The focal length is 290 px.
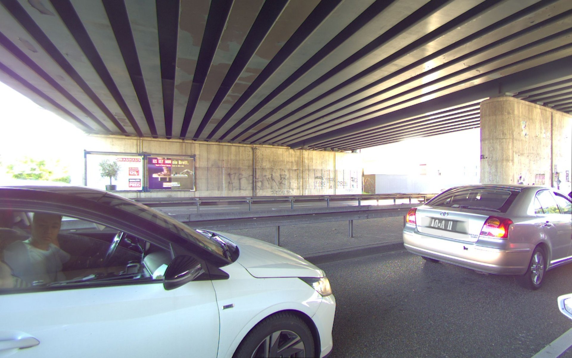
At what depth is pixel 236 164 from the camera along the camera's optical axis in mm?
26725

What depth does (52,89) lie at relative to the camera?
1231 cm

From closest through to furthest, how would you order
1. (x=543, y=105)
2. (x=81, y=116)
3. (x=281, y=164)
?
(x=543, y=105)
(x=81, y=116)
(x=281, y=164)

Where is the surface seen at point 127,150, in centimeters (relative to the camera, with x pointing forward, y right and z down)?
(2176, -1191, -215)

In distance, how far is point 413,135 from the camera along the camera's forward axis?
2637 cm

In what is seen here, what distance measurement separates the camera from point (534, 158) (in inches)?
528

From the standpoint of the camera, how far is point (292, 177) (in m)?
29.7

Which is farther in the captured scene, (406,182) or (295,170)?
(406,182)

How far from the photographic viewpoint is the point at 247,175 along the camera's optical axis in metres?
27.3

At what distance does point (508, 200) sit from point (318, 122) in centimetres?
1688

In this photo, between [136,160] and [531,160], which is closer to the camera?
[531,160]

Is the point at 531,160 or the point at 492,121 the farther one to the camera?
the point at 531,160

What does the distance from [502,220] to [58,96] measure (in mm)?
16798

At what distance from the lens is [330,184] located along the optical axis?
32.3 m

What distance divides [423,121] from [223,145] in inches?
637

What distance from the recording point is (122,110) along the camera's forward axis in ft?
61.0

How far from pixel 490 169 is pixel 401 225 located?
9.91 metres

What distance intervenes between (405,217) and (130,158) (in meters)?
22.4

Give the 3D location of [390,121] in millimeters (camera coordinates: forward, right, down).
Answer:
(20317, 7070, -3950)

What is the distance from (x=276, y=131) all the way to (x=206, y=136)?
686 centimetres

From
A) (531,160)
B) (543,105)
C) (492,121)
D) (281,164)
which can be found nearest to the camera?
(492,121)

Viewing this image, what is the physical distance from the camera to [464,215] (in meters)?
4.20

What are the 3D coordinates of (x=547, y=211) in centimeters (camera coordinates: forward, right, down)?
(463, 409, 46)
